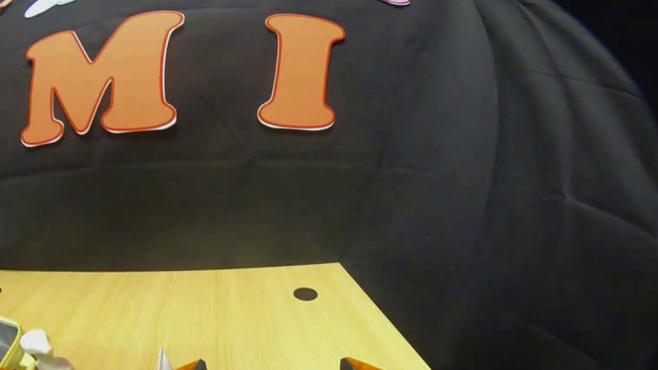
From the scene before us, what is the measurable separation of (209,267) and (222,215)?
154 millimetres

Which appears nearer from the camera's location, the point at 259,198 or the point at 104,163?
the point at 104,163

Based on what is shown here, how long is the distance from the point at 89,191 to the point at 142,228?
0.502ft

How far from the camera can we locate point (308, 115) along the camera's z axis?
0.57 meters

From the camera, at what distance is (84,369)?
19.9cm

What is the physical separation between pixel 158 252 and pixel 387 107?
65.7 centimetres

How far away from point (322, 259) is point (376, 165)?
30.7 cm

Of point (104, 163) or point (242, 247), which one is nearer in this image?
point (104, 163)

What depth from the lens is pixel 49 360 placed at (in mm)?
107

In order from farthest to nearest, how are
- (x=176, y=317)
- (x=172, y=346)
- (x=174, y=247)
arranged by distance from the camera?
(x=174, y=247) > (x=176, y=317) > (x=172, y=346)

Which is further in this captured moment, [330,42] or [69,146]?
[330,42]

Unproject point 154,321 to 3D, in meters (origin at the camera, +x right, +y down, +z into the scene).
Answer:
(-0.308, 0.270, 0.367)

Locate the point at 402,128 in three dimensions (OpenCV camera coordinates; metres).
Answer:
(0.187, -0.165, 0.679)

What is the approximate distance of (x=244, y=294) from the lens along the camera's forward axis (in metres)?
0.51

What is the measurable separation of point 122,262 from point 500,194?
3.066 feet

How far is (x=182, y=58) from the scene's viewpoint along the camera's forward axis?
423 mm

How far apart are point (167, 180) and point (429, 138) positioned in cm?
61.4

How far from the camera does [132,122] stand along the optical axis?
41.4 cm

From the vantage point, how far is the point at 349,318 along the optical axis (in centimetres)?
47.4

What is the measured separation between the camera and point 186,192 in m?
0.51

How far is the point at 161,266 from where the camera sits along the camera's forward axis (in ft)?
1.73

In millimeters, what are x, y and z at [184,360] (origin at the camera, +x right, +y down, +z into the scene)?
(-206, 291, 293)

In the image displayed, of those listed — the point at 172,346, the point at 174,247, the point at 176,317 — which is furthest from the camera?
the point at 174,247
